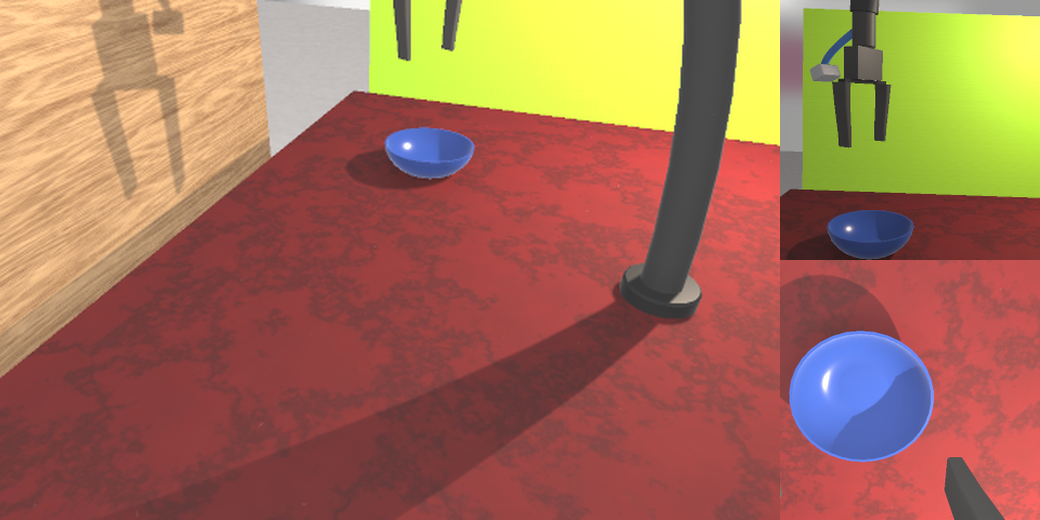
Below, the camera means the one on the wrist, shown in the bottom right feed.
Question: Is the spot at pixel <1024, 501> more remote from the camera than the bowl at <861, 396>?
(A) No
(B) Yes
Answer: (B)

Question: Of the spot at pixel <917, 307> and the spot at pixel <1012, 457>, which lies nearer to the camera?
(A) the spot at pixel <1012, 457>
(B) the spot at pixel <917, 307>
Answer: (B)

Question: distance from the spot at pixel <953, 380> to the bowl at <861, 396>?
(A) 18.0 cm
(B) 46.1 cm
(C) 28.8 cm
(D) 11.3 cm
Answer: (D)

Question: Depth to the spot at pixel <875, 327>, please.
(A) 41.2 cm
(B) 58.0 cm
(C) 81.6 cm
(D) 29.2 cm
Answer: (D)

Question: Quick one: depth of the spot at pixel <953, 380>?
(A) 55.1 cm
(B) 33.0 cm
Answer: (B)

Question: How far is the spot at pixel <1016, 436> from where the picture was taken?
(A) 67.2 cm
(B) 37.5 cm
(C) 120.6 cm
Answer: (B)

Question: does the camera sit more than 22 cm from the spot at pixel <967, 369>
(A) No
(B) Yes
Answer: (B)

